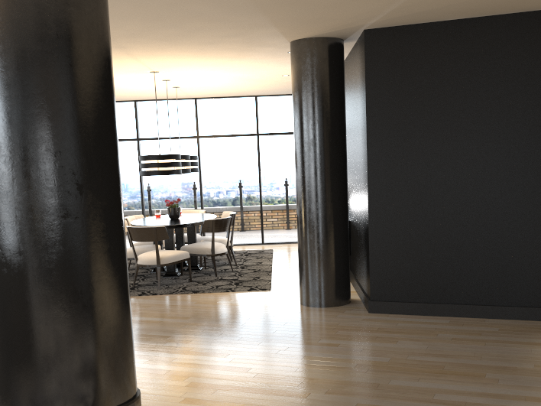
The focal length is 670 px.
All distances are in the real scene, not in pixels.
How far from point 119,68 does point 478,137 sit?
4542 millimetres

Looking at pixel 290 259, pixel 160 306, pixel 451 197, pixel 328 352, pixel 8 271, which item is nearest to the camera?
pixel 8 271

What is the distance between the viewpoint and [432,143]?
20.7 ft

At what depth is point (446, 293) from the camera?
250 inches

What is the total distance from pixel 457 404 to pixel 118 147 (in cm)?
254

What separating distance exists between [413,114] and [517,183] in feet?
3.76

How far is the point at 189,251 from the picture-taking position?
30.4 ft

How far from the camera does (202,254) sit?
9.18 m

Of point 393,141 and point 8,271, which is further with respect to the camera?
point 393,141

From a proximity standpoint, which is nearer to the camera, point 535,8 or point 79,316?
point 79,316

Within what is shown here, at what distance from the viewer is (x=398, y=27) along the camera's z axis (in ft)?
20.9

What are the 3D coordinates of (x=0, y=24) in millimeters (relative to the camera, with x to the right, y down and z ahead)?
(-1294, -852, 3368)

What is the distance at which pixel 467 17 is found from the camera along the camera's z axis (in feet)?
20.1

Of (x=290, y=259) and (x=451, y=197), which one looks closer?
(x=451, y=197)

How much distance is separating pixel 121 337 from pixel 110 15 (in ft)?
9.61

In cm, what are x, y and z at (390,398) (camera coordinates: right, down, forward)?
(77, 125, 422)

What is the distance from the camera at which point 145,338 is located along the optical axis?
19.9 feet

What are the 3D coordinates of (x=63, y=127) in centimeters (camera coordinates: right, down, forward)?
(-105, -38, 349)

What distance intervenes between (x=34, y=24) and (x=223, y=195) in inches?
365

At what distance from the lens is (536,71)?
592 centimetres

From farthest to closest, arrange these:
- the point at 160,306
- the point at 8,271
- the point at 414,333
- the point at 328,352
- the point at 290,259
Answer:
the point at 290,259 > the point at 160,306 > the point at 414,333 > the point at 328,352 > the point at 8,271

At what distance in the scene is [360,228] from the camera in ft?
24.1

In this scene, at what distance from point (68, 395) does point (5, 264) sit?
0.76 m
